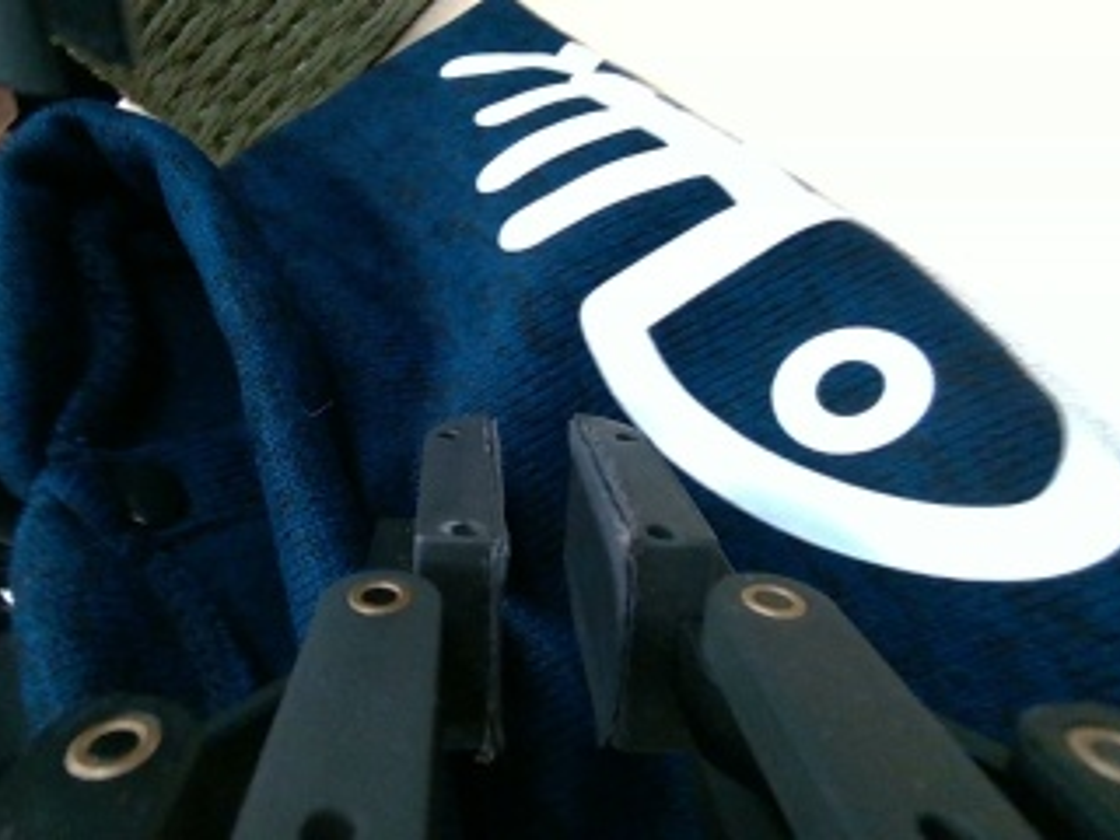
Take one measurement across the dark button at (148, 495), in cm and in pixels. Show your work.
Physical size ≈ 1.4 cm
Opposite edges: (120, 495), (187, 495)
Size in the image = 187 − 120 = 67 px
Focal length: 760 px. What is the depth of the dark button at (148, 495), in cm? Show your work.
Distance = focal length × physical size / size in the image = 760 × 1.4 / 67 = 15.9 cm
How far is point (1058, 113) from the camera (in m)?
0.14
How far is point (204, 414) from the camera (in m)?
0.18
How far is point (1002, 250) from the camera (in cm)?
14.1
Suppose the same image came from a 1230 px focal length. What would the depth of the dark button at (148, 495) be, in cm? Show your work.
Distance = focal length × physical size / size in the image = 1230 × 1.4 / 67 = 25.7 cm
